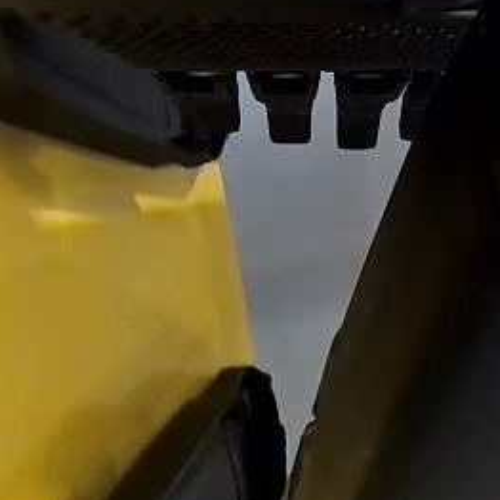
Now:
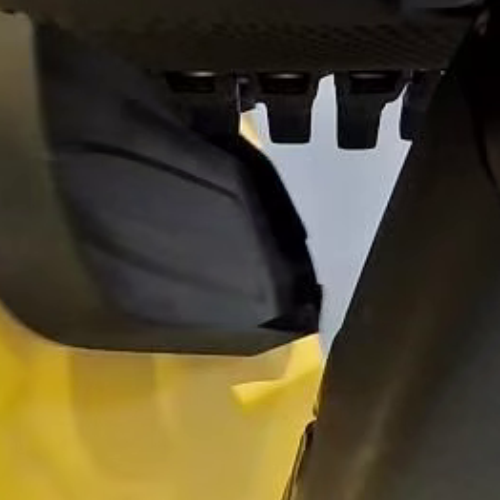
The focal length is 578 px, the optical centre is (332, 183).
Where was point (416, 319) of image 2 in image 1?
on the gripper
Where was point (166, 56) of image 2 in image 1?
on the gripper
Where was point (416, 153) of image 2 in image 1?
on the gripper
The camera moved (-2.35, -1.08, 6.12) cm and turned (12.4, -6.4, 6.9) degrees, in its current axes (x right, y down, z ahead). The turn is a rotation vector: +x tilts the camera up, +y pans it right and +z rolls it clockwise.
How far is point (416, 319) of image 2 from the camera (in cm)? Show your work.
Same point in image 1: it moves with the camera, so can't triangulate
Depth by eye ≈ 6.5 cm
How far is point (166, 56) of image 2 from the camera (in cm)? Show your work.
Same point in image 1: it moves with the camera, so can't triangulate
Depth by eye ≈ 8.2 cm
